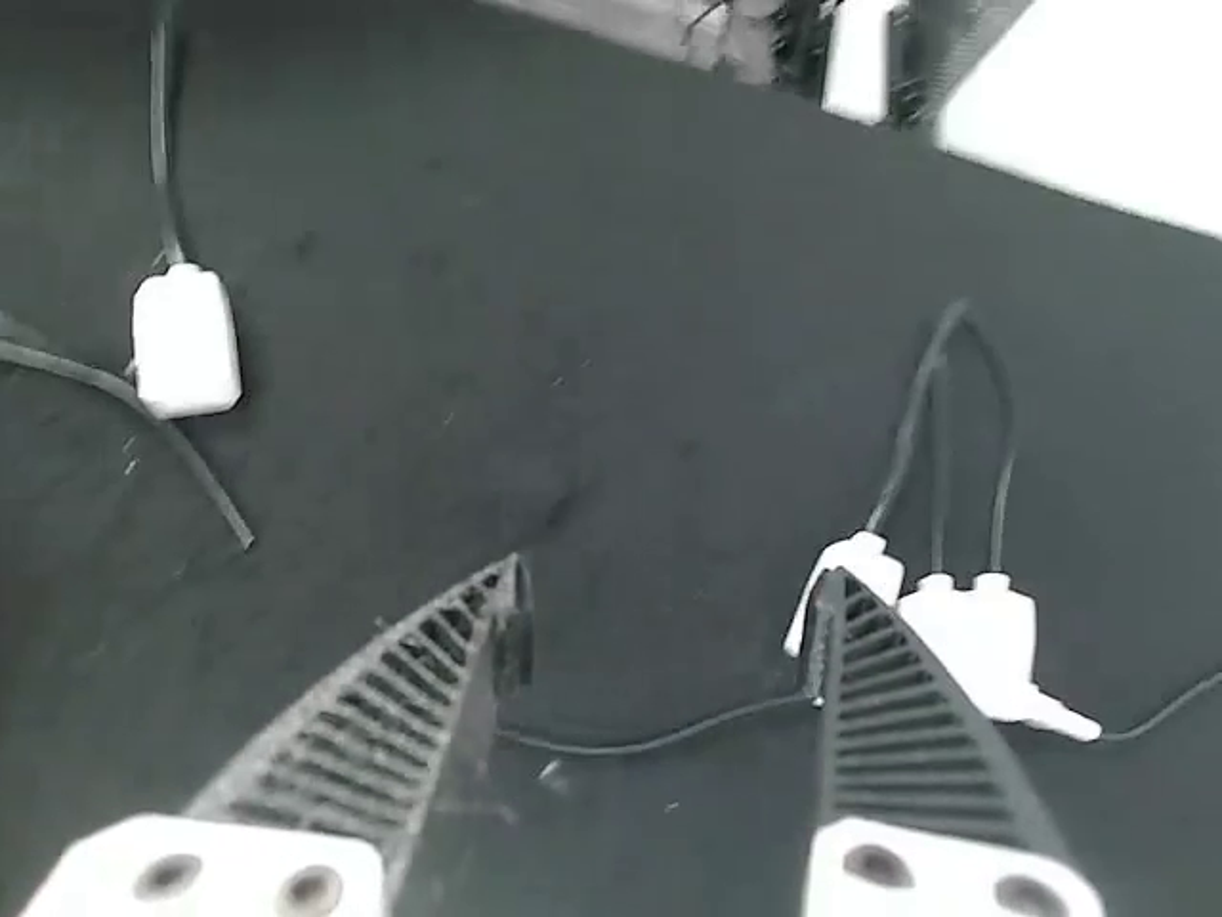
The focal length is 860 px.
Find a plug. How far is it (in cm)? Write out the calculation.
Location: (184, 342)
Edge pixels: (175, 263), (191, 415)
Apparent size = sqrt((191 - 175)^2 + (415 - 263)^2) = 153 px
Real size ≈ 5.8 cm
Distance from the camera = focal length * real size / apparent size = 860 * 5.8 / 153 = 32.6 cm
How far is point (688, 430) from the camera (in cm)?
36.4
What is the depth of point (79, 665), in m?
0.302
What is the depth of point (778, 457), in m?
0.369
